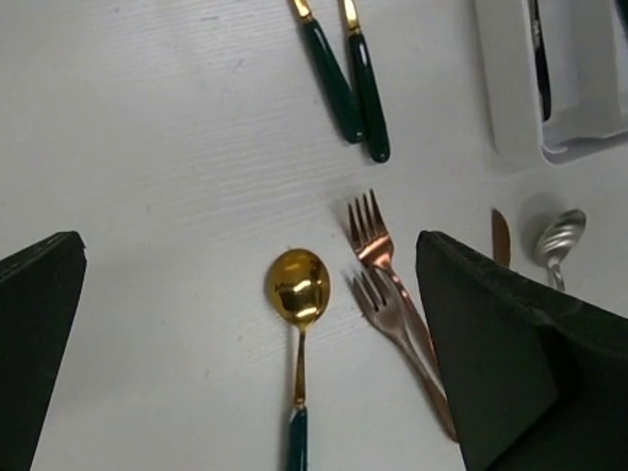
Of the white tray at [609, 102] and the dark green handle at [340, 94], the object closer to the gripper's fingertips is the dark green handle.
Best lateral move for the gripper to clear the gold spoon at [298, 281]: left.
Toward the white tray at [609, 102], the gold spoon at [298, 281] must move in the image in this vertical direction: up.
